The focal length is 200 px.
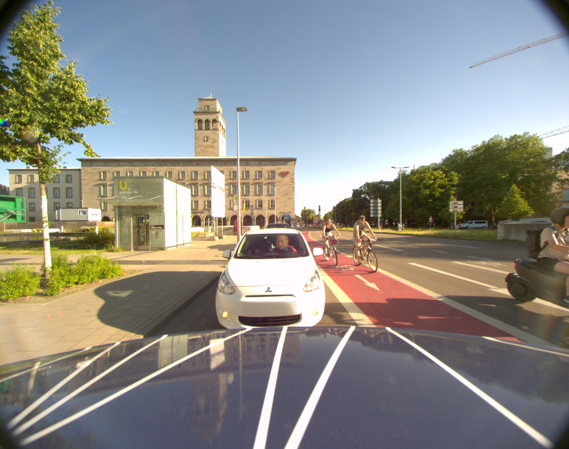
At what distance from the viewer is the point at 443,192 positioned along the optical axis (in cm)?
5433

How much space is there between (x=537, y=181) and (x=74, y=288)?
268ft

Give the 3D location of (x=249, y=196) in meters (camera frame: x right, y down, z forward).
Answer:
(-10.21, -8.29, 55.84)

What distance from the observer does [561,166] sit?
161ft

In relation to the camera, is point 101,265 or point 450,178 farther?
point 450,178

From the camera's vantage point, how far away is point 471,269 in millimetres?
6655

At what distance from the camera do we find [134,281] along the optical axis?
5.83 m

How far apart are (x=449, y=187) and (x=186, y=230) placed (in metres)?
61.5

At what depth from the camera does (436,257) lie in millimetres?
9072

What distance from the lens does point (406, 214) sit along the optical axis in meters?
60.3

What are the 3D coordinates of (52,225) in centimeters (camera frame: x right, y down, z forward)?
(-4984, -18, 4272)

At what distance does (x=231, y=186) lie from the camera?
5572cm

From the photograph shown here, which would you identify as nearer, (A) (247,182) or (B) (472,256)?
(B) (472,256)

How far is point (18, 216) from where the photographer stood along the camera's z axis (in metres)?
47.5

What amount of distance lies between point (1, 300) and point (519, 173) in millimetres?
90368

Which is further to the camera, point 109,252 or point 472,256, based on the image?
point 109,252

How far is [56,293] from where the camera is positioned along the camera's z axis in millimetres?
4324

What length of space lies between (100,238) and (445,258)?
805 inches

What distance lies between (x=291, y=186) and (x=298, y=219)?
961cm

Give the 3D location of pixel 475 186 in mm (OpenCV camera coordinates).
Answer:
(50848, -10881, 53529)

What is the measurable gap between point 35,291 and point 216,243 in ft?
42.1

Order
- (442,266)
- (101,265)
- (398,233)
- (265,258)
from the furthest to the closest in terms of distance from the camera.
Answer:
1. (398,233)
2. (442,266)
3. (101,265)
4. (265,258)

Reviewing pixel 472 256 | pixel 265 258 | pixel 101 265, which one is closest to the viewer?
pixel 265 258
